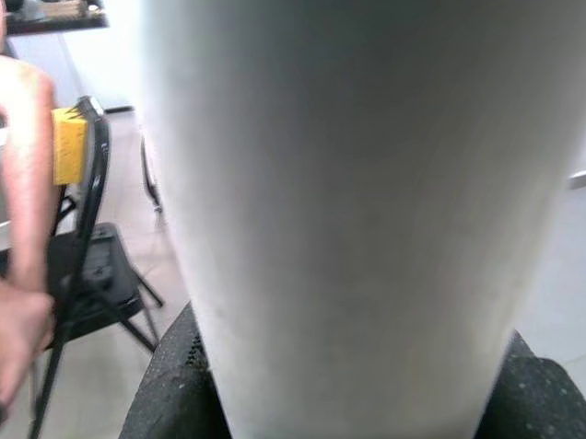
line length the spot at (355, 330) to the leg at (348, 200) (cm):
2.2
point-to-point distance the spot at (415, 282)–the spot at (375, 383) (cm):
2.0
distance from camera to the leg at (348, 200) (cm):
5.1
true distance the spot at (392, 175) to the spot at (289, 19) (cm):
2.3
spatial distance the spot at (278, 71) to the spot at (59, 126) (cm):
74.7
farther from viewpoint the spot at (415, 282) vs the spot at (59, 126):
spot at (59, 126)
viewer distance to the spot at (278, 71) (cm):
4.6
